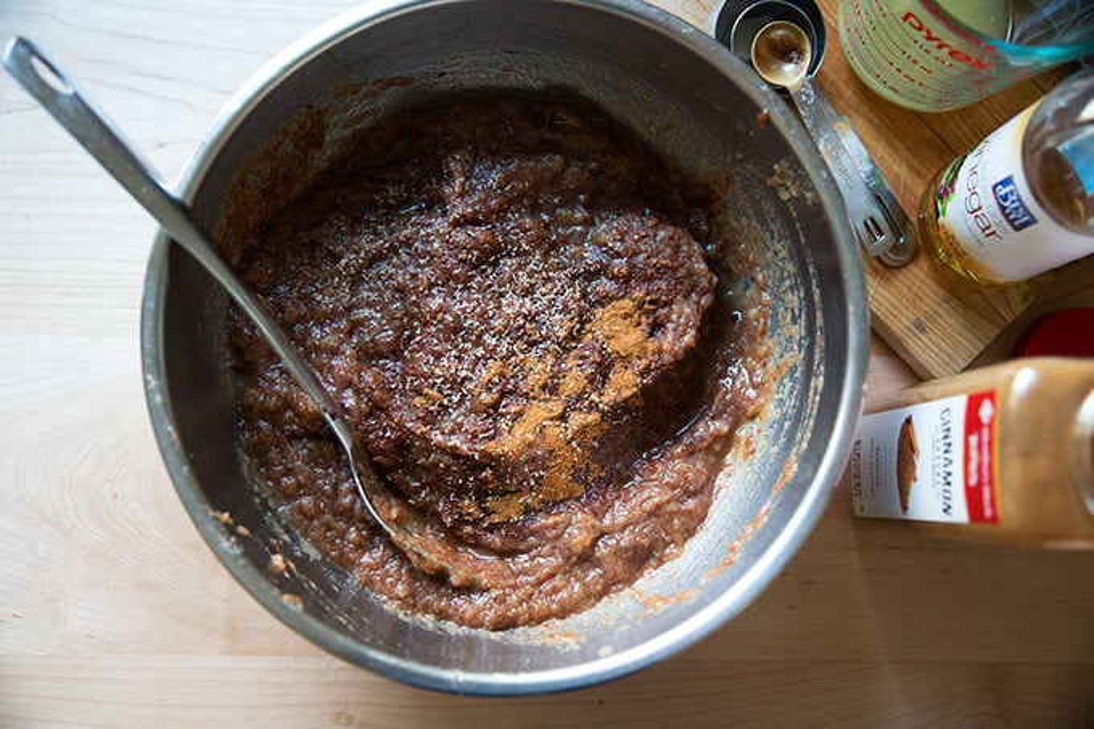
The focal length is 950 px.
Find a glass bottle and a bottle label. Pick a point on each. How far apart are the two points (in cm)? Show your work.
Glass bottle: at (1019, 192), depth ≈ 30.6 cm
Bottle label: at (929, 462), depth ≈ 30.3 cm
Offset across the image ≈ 9.2 cm
Depth offset = 30.6 - 30.3 = 0.3 cm
Straight-line distance = √(offset across the image² + depth offset²) = √(9.2² + 0.3²) = 9.2 cm
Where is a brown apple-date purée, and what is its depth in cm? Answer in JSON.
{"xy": [499, 351], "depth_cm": 34.9}
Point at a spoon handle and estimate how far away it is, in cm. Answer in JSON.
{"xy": [850, 177], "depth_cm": 34.5}
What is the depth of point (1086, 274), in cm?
35.9
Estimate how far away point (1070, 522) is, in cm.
26.7
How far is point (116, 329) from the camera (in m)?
0.356
